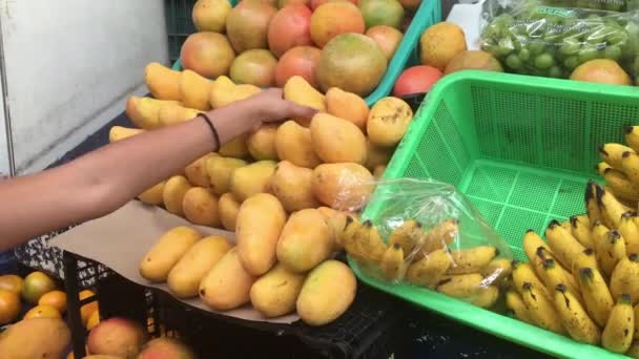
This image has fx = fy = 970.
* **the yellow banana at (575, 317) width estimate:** 0.03 meters
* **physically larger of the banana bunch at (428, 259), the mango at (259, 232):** the banana bunch
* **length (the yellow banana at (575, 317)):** 0.08 meters
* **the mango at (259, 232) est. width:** 0.06 meters
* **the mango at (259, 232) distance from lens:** 1.36 meters
